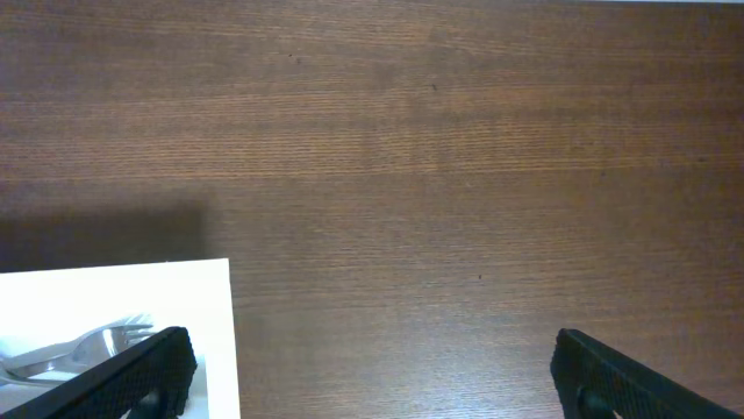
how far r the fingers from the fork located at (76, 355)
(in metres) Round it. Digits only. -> 0.28
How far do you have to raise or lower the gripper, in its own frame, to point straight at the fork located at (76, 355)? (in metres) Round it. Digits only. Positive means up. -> -0.14
